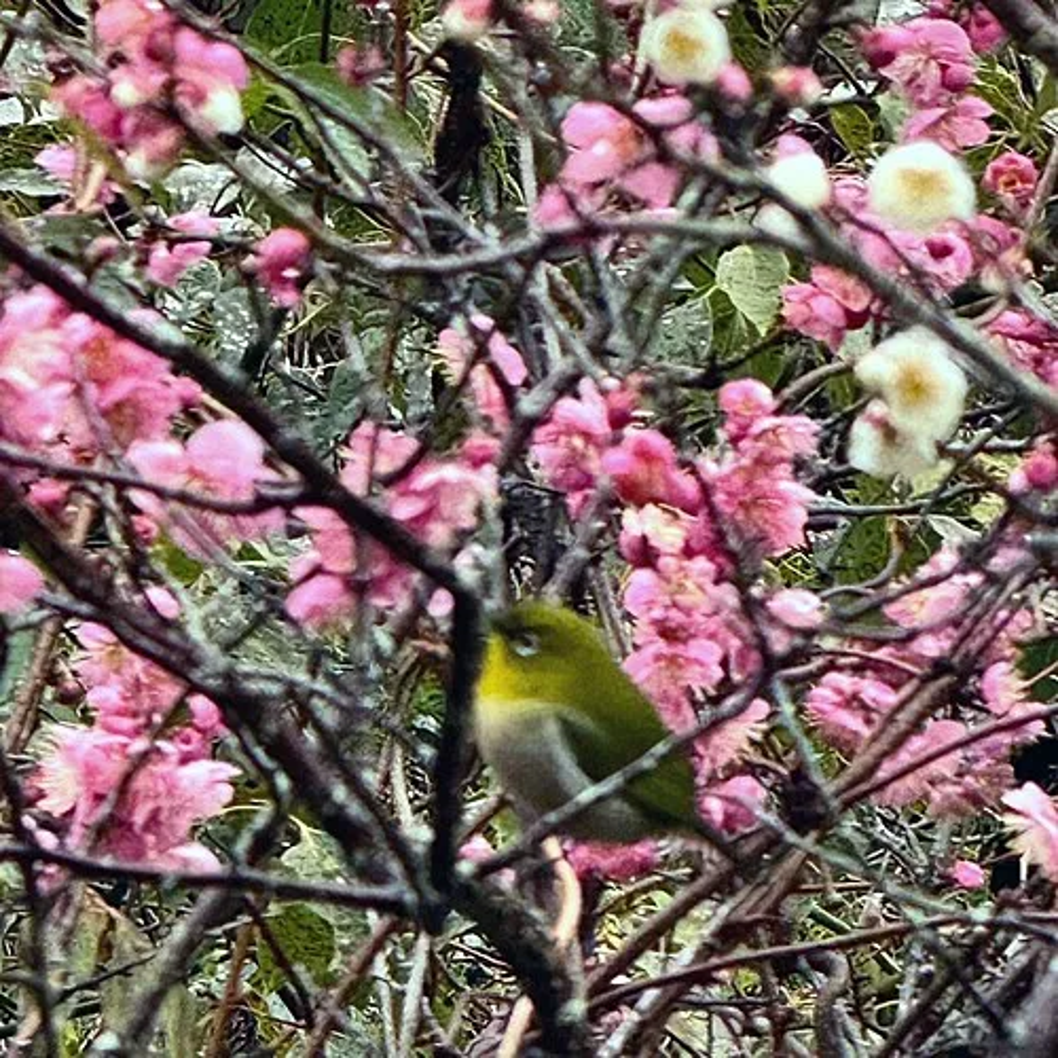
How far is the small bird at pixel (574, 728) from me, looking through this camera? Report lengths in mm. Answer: Its depth is about 887 mm.
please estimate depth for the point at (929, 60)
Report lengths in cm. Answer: 85.3 cm from the camera.
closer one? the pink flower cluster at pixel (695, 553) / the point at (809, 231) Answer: Pretty sure it's the point at (809, 231).
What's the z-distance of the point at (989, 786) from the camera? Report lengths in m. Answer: Somewhere near 0.873 m.
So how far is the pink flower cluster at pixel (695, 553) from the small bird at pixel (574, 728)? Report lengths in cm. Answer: Close to 9.5 cm.
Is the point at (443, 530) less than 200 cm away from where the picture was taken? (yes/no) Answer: yes
